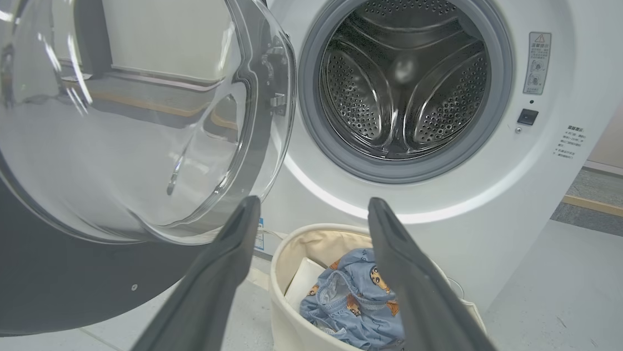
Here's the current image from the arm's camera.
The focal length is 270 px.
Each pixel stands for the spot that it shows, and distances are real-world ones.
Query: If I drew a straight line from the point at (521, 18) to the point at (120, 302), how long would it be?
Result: 0.585 m
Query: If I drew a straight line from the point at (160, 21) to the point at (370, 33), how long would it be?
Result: 0.576 m
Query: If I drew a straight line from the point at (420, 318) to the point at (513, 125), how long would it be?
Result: 0.445 m
